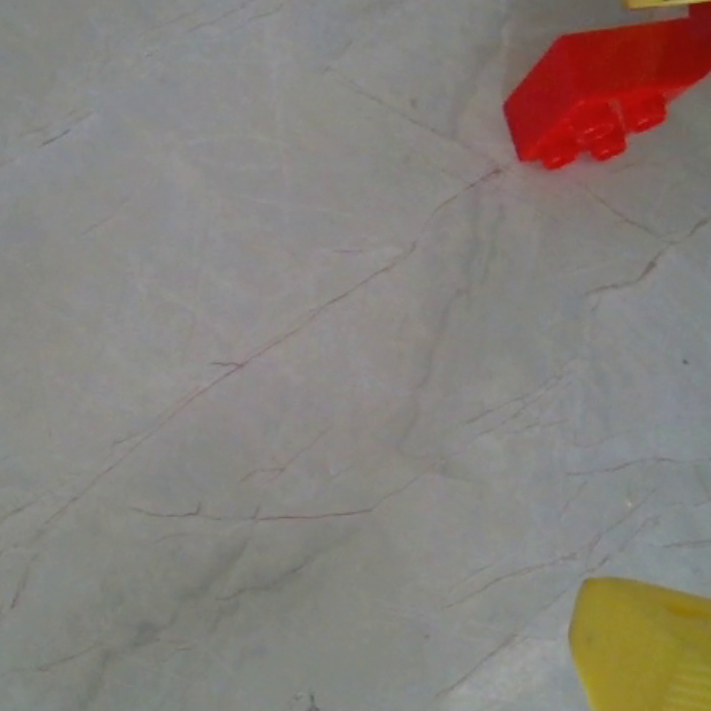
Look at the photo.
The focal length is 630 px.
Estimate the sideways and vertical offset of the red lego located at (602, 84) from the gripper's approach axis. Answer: The gripper should go 0.084 metres right and 0.069 metres up.
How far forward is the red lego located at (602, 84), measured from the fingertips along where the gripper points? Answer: Looks like 0.106 metres.
